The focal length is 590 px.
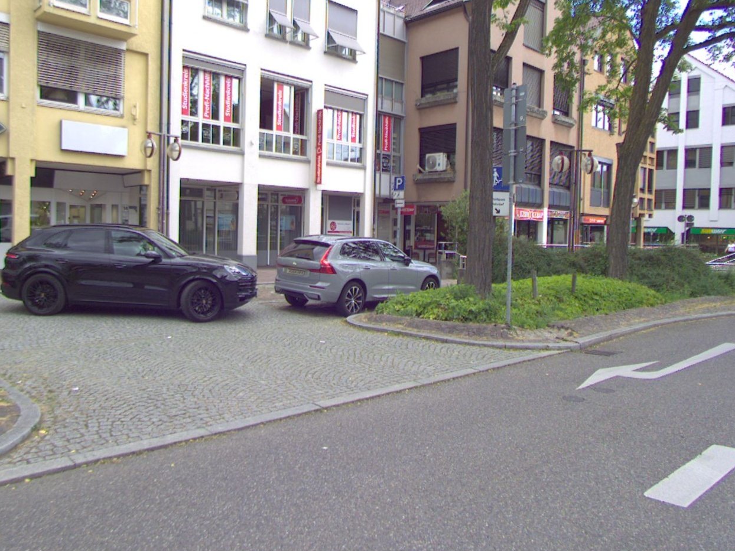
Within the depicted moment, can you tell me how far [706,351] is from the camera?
9.07 m

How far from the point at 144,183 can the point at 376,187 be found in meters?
11.8

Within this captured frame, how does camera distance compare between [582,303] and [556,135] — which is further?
[556,135]

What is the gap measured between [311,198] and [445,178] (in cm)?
715

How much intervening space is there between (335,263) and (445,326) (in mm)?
3188

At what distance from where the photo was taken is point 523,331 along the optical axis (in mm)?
9552

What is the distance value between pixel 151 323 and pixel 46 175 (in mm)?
10553

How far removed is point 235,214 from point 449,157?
10064 mm

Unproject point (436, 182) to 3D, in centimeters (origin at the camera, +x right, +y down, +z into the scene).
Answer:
(315, -414, 2724)

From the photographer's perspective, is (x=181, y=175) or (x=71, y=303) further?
(x=181, y=175)

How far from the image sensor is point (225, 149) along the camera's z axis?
19.5m

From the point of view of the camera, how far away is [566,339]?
9414 millimetres

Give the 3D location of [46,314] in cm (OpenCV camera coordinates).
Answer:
(-589, 70, 1025)

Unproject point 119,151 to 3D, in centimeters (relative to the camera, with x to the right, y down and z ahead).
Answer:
(-744, -357, 1676)

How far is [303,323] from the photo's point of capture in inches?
429

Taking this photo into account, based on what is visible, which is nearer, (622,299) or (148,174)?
(622,299)

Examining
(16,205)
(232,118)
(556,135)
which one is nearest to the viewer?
(16,205)

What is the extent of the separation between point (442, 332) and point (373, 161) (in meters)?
16.4

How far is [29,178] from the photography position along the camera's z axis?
17127mm

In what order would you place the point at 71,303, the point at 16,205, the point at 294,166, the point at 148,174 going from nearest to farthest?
the point at 71,303 < the point at 16,205 < the point at 148,174 < the point at 294,166

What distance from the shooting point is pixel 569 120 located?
3185cm

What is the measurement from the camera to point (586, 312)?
38.3 feet

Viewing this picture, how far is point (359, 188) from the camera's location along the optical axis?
24.6m
